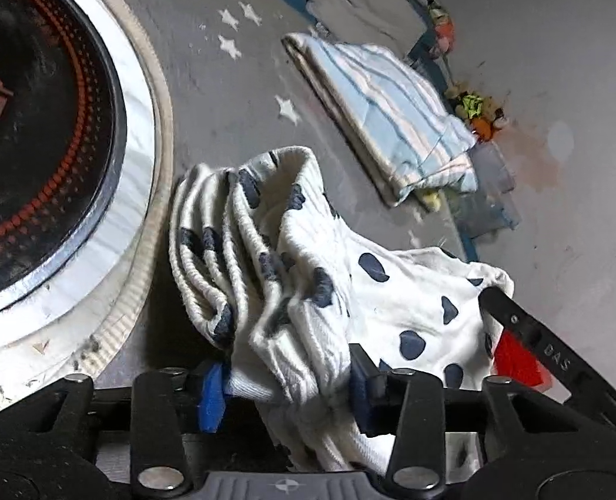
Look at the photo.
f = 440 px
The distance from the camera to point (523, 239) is 1.85 m.
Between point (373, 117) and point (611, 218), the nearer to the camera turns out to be point (373, 117).
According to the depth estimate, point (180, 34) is 0.28 m from the camera.
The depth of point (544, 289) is 1.72 m.
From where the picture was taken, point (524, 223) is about 1.87 m away.
